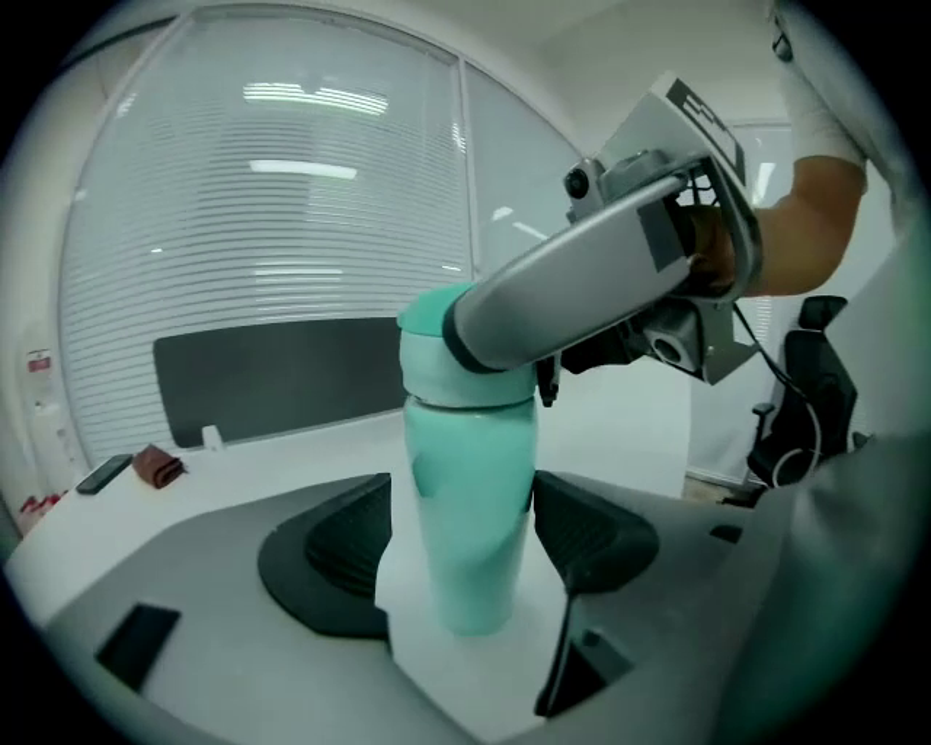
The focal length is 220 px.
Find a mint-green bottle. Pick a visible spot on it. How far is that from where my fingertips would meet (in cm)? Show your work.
Where the fingertips would meet: at (479, 470), depth ≈ 11.0 cm
Mint-green bottle: at (470, 428), depth ≈ 7.6 cm
Ahead = object depth - fingertip depth = 7.6 - 11.0 = -3.4 cm
Right of the fingertips ≈ -0.6 cm
Down from the fingertips ≈ -3.3 cm
Distance = √(ahead² + right² + down²) = √((-3.4)² + (-0.6)² + (-3.3)²) = 4.8 cm
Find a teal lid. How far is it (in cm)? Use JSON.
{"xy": [422, 319], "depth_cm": 7.3}
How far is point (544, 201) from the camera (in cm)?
84.7
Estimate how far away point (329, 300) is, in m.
0.47
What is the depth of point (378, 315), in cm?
54.6
